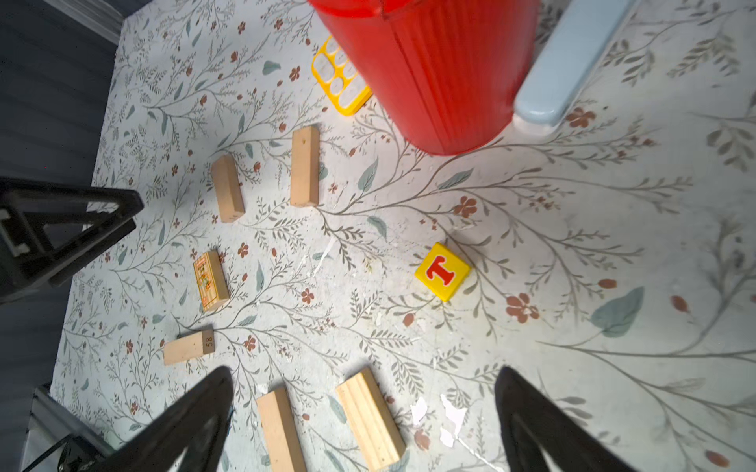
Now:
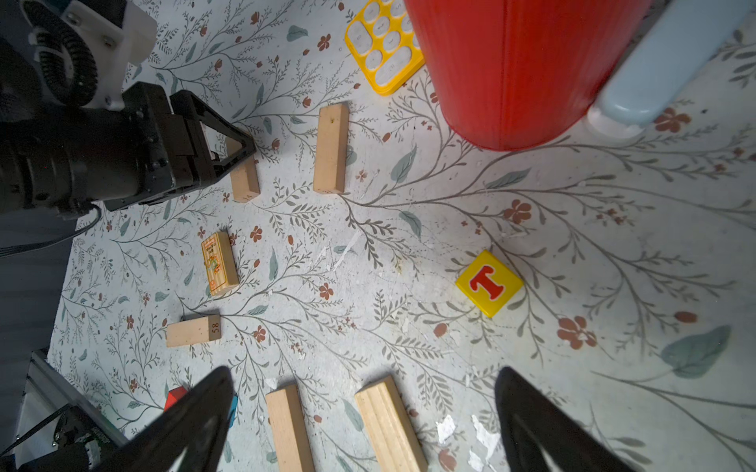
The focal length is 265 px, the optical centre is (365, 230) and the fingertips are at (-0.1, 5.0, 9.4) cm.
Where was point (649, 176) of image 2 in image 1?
[568, 166]
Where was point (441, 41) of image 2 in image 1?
[374, 73]
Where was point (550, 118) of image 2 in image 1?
[482, 125]
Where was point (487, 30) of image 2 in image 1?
[398, 64]
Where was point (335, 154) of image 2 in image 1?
[307, 171]
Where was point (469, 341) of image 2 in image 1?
[433, 327]
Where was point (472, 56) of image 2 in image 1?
[395, 82]
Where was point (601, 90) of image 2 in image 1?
[514, 99]
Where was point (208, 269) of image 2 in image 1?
[200, 286]
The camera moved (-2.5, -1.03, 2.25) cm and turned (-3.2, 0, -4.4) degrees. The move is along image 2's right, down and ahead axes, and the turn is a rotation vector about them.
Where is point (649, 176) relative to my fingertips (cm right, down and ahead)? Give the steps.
In image 1: (568, 166)
Lens distortion: small
With the camera's turn undone = (568, 166) rotated by (3.2, 0, 4.4) degrees = (576, 166)
Disparity in x = 576 - 649 = -73 px
Pixels from centre = 576 - 365 = 211 px
Depth = (focal length * move right - pixels from centre * move ahead) / disparity = (265 * (-2.5) - 211 * 2.25) / (-73) = (-662.5 - 474.75) / (-73) = -1137.25 / (-73) = 15.6 cm
Right of the camera: about 16.8 cm
Down from the camera: about -3.0 cm
Offset = (right, down, depth) - fingertips = (16.8, -3.0, 15.6) - (-0.1, 5.0, 9.4) = (16.9, -8.0, 6.2) cm
Is that point where the fingertips would close? no
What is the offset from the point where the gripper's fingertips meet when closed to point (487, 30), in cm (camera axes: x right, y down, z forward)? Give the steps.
In image 1: (398, 64)
Lens distortion: small
With the camera's turn undone = (398, 64) rotated by (3.2, 0, 4.4) degrees = (413, 46)
Disparity in x = 413 - 487 = -74 px
Pixels from centre = 413 - 365 = 48 px
Depth = (focal length * move right - pixels from centre * move ahead) / disparity = (265 * (-2.5) - 48 * 2.25) / (-74) = (-662.5 - 108) / (-74) = -770.5 / (-74) = 10.4 cm
Right of the camera: about 4.8 cm
Down from the camera: about -7.4 cm
Offset = (right, down, depth) - fingertips = (4.8, -7.4, 10.4) - (-0.1, 5.0, 9.4) = (4.9, -12.4, 1.0) cm
Is that point where the fingertips would close? no
